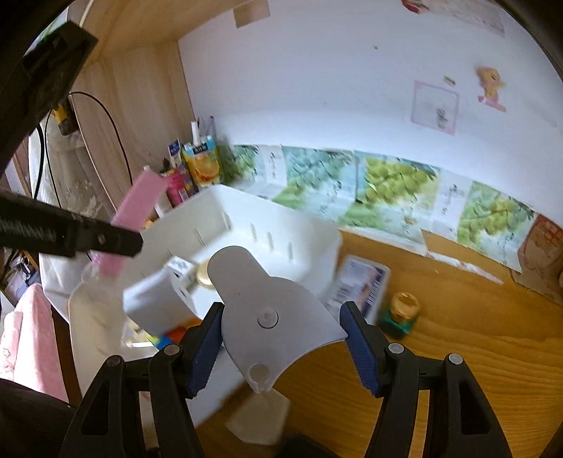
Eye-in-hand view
distance from camera to the counter at column 457, row 317?
A. 0.351 meters
B. 0.619 meters
C. 0.199 meters
C
distance from camera to the grape posters at column 387, row 190?
A. 0.634 meters
B. 0.352 meters
B
distance from camera to the surface at column 116, row 366?
A. 0.035 meters
B. 0.055 meters
B
distance from camera to the surface at column 409, row 204?
A. 0.163 meters
B. 0.341 meters
C. 0.236 meters
D. 0.113 meters
B
